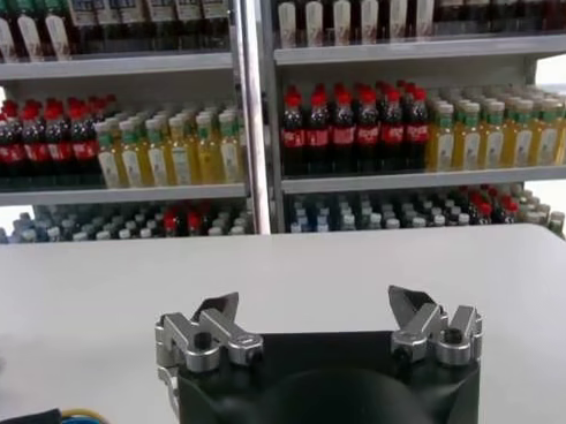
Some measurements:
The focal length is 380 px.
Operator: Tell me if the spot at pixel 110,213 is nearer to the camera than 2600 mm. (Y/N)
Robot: Y
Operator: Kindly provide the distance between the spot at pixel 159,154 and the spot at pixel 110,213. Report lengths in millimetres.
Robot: About 417 mm.
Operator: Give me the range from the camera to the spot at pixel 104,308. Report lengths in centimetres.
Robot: It's roughly 45.6 cm from the lens.
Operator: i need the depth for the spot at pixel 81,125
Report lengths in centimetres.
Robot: Looks like 113.0 cm.
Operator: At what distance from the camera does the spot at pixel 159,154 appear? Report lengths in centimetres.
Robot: Somewhere near 113.3 cm.
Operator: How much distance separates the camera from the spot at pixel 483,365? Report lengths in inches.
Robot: The depth is 12.7 in.
